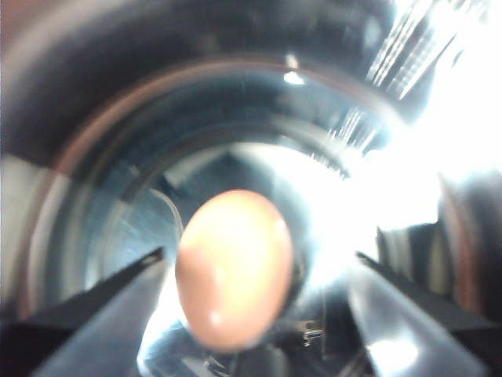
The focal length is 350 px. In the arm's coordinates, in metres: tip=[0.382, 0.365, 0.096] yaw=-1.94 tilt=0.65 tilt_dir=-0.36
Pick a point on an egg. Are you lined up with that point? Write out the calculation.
Egg: pixel (234, 263)
Where the gripper would land if lowered vertically: (256, 255)
Error right in the image ≈ -0.008 m
Error up in the image ≈ -0.003 m
Image right, in the arm's axes = (cos(yaw), sin(yaw)) = (cos(-1.94), sin(-1.94)) = (-0.361, -0.933)
Image up, in the arm's axes = (-sin(yaw), cos(yaw)) = (0.933, -0.361)
Move = error right · image right + error up · image up = -0.008 · (-0.361, -0.933) + (-0.003) · (0.933, -0.361) = (0.000, 0.009) m
New position = tip + move = (0.382, 0.365) + (0.000, 0.009) = (0.382, 0.374) m
Length of the move = √(0.000² + 0.009²) = 0.009 m
Lined up (within 0.02 m)? 0.009 < 0.02, so yes
